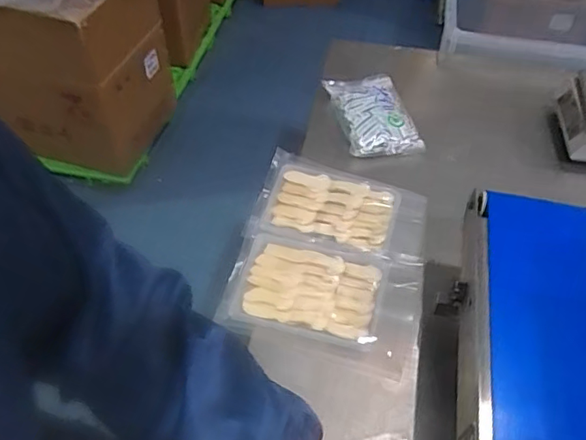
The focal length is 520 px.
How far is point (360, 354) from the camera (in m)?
0.721
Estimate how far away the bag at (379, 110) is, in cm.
102.3
